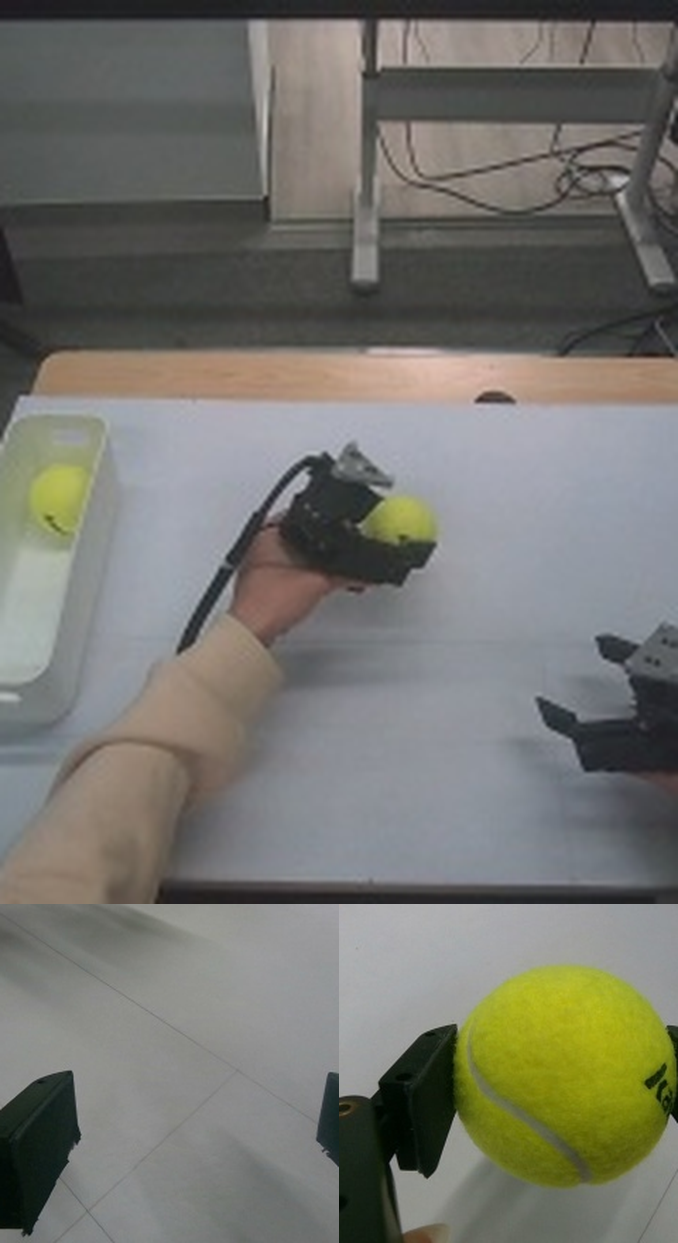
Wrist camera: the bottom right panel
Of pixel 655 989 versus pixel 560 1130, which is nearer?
pixel 560 1130

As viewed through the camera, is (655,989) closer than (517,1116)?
No

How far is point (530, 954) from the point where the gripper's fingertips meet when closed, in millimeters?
148

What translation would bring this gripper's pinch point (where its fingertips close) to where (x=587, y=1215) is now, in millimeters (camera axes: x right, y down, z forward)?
(22, 73, 37)

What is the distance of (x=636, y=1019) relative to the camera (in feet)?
0.206

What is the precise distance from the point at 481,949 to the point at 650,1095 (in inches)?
7.83

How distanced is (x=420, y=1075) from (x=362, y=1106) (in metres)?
0.016

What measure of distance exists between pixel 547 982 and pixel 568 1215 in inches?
4.66

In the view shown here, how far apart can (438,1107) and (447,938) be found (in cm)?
18.7

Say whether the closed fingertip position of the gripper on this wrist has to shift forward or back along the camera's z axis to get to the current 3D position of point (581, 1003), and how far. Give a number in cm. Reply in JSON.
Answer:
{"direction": "back", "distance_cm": 4.5}

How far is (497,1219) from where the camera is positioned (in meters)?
0.143

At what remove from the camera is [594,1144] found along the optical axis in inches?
2.42

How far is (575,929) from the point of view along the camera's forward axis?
24.4cm

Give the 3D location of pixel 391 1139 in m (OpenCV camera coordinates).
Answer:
(-0.028, 0.016, 0.078)

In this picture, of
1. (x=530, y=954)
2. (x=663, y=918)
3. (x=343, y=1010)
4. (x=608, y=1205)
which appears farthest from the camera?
(x=663, y=918)

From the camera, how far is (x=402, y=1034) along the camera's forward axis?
0.192 metres

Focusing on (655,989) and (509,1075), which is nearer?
(509,1075)

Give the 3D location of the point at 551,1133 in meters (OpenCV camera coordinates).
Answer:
(0.009, 0.012, 0.062)

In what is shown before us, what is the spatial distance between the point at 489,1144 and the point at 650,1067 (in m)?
0.040

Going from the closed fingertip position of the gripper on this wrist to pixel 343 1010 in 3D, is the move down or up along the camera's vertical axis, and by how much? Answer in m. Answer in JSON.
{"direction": "up", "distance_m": 0.034}

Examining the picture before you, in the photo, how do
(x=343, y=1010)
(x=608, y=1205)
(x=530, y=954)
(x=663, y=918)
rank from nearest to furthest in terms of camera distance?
(x=608, y=1205)
(x=343, y=1010)
(x=530, y=954)
(x=663, y=918)

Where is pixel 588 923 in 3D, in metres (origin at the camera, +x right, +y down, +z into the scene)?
(0.067, -0.126, 0.249)

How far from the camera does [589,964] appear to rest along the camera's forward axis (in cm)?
22.6

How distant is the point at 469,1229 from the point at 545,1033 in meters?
0.116

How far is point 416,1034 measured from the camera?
0.629ft

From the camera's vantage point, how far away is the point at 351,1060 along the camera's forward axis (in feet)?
0.600

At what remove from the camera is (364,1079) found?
0.177 metres
